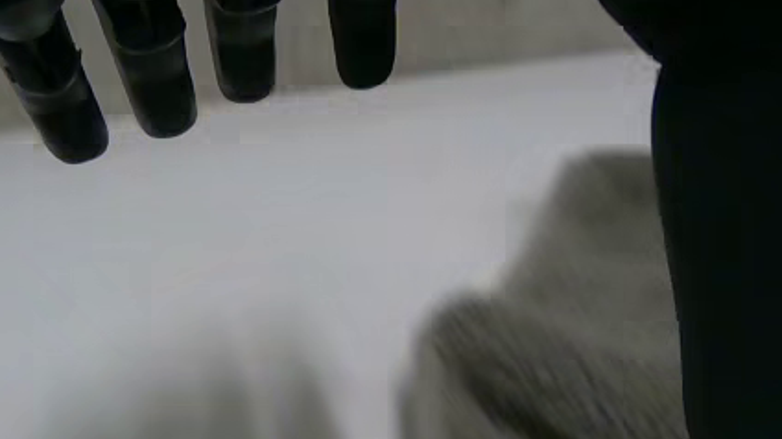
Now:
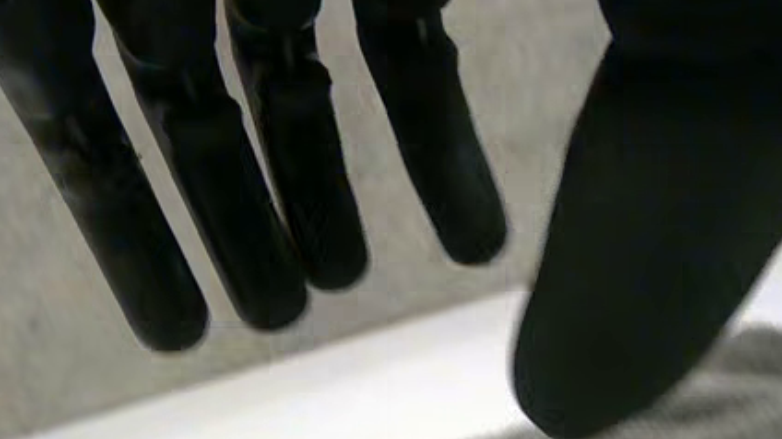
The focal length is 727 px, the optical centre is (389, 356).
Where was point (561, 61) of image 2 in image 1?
out of view
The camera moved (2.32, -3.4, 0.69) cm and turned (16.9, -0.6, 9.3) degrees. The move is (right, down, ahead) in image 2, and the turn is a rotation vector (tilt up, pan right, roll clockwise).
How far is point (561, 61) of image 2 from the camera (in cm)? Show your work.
In image 1: out of view, so can't triangulate
Depth ≈ 82.7 cm
